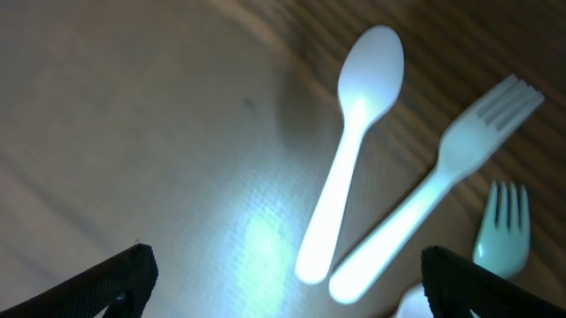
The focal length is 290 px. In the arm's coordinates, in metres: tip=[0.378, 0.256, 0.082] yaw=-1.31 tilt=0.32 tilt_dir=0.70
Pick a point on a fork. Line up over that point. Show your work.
Fork: pixel (478, 132)
Going straight down, the gripper lands at: (304, 187)
Error right in the image ≈ 0.099 m
Error up in the image ≈ 0.039 m
Image right, in the arm's axes = (cos(yaw), sin(yaw)) = (cos(-1.31), sin(-1.31)) = (0.258, -0.966)
Image up, in the arm's axes = (-sin(yaw), cos(yaw)) = (0.966, 0.258)
Move = error right × image right + error up × image up = 0.099 × (0.258, -0.966) + 0.039 × (0.966, 0.258) = (0.063, -0.086) m
New position = tip + move = (0.378, 0.256) + (0.063, -0.086) = (0.441, 0.170) m
Length of the move = √(0.063² + (-0.086)²) = 0.107 m
Lined up to begin with (within 0.02 m)? 0.107 ≥ 0.02, so no
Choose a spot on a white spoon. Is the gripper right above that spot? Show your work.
White spoon: pixel (370, 80)
Going straight down, the gripper lands at: (304, 187)
Error right in the image ≈ 0.037 m
Error up in the image ≈ 0.068 m
Image right, in the arm's axes = (cos(yaw), sin(yaw)) = (cos(-1.31), sin(-1.31)) = (0.258, -0.966)
Image up, in the arm's axes = (-sin(yaw), cos(yaw)) = (0.966, 0.258)
Move = error right × image right + error up × image up = 0.037 × (0.258, -0.966) + 0.068 × (0.966, 0.258) = (0.075, -0.018) m
New position = tip + move = (0.378, 0.256) + (0.075, -0.018) = (0.453, 0.238) m
Length of the move = √(0.075² + (-0.018)²) = 0.077 m
Lined up (within 0.02 m)? 0.077 ≥ 0.02, so no
